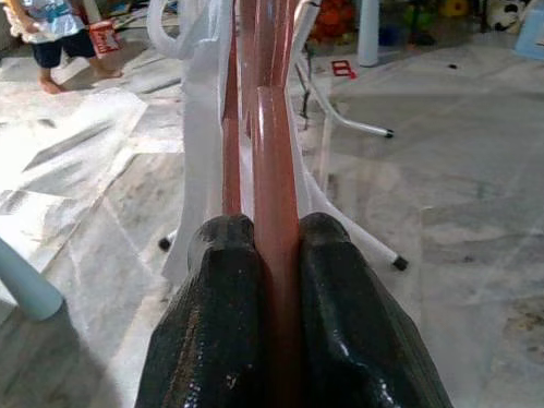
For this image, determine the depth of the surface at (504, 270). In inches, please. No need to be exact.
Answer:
38 in
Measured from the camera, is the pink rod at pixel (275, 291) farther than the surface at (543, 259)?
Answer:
no
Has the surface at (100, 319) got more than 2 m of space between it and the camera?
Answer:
no
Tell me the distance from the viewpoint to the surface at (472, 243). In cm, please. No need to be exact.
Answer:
102 cm
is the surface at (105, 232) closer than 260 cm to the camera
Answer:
yes
